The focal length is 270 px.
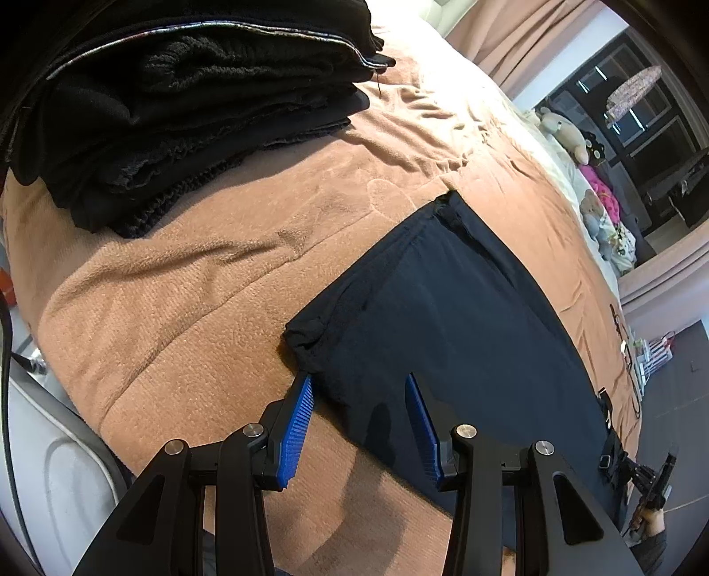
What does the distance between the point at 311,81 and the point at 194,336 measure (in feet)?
0.550

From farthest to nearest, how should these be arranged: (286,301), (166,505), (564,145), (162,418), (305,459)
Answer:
(564,145), (286,301), (305,459), (162,418), (166,505)

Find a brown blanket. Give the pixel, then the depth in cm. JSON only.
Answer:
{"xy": [186, 310], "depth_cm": 10.5}

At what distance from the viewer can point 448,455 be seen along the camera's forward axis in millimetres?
68

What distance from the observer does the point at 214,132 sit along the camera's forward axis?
0.109 m

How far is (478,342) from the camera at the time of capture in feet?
0.630

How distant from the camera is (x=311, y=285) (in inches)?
5.84

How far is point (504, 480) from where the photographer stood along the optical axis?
62mm

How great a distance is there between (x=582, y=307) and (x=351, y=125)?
515mm

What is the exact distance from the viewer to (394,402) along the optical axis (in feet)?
0.451

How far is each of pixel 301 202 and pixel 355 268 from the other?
0.058 metres

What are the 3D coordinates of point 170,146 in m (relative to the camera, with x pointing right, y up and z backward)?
(-0.084, 0.074, -0.086)

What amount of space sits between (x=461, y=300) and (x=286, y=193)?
0.151m

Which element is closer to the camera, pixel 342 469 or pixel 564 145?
pixel 342 469

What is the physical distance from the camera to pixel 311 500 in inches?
3.91

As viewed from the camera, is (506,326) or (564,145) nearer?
(506,326)

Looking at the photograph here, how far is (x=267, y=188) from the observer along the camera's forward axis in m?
0.161

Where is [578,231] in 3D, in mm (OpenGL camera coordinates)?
(726, 248, -643)
